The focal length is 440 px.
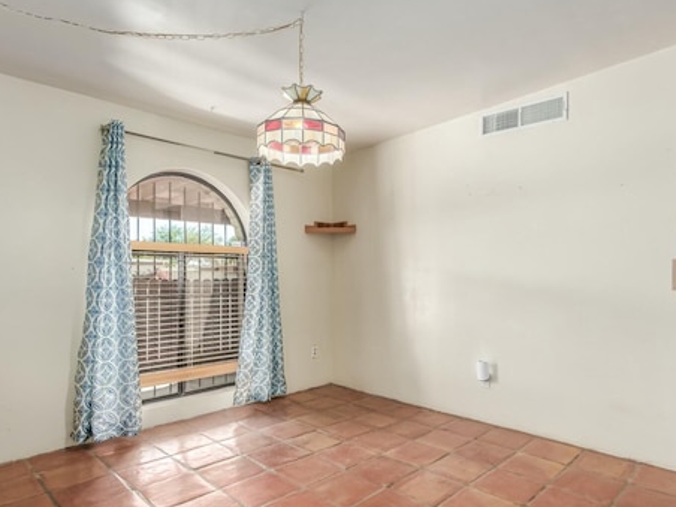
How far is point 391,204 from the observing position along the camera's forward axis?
450 centimetres

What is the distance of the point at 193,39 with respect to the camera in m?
2.70

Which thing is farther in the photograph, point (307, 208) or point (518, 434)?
point (307, 208)

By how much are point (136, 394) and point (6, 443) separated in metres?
0.83

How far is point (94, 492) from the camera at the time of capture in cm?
264

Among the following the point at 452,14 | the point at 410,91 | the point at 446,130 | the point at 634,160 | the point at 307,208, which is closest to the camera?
the point at 452,14

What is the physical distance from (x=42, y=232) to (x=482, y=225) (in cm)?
342

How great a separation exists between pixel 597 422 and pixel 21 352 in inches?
163

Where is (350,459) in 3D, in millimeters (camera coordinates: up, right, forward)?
(-1444, 95, 2976)

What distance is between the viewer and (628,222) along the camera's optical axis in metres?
2.82

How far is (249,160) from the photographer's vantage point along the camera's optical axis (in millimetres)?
4496

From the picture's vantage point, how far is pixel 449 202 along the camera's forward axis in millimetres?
3950

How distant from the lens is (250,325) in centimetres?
430

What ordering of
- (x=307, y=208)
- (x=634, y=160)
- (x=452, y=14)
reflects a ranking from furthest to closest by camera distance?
(x=307, y=208) > (x=634, y=160) > (x=452, y=14)

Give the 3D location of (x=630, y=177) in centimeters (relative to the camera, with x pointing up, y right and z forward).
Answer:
(51, 197, 283)

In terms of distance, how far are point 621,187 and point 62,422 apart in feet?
14.4

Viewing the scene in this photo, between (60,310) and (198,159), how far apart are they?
171cm

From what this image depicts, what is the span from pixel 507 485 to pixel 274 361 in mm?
2599

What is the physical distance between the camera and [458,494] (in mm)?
2435

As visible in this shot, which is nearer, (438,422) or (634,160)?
(634,160)

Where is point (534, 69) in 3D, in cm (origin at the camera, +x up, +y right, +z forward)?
(126, 136, 298)

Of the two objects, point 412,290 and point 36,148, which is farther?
point 412,290

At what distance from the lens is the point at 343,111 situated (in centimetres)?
377
